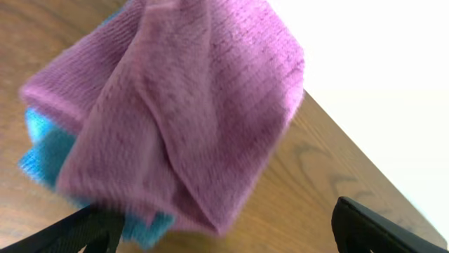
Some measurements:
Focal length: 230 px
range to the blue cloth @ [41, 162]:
8.9 cm.
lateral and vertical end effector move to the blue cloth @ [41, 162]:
7.2 cm to the left, 2.0 cm up.
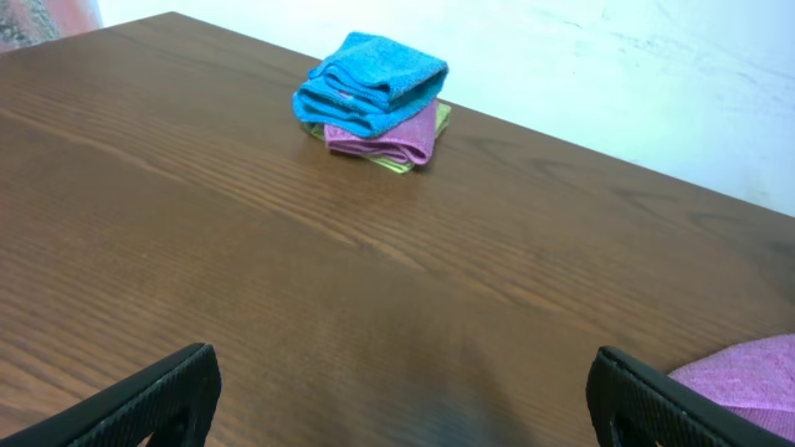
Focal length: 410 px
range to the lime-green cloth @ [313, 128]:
42.9 cm.
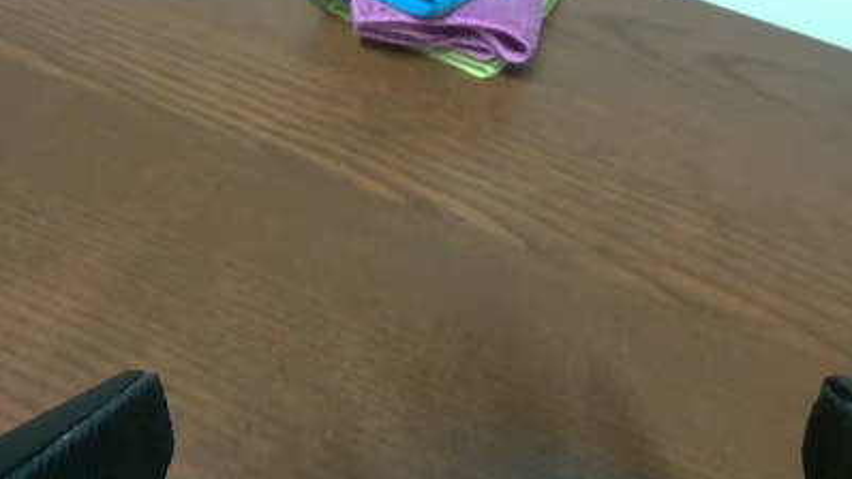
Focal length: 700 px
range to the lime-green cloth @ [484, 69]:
42.2 cm.
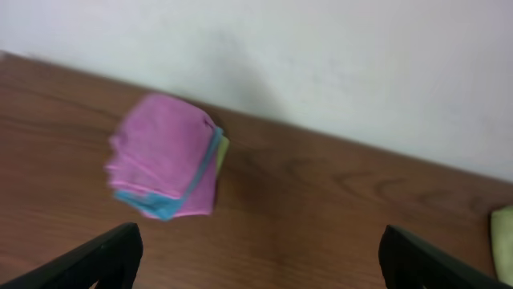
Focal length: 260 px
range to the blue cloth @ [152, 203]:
38.1 cm.
